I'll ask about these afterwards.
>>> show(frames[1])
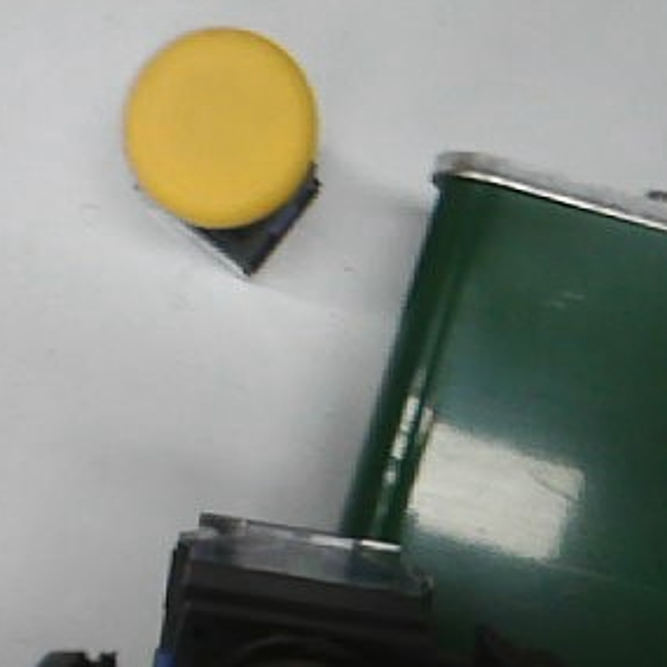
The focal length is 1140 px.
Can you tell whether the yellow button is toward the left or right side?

left

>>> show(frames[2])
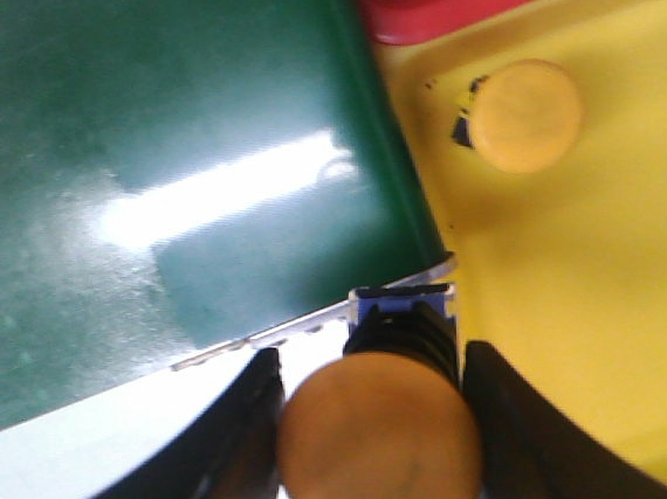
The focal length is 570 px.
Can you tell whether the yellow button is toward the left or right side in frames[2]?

right

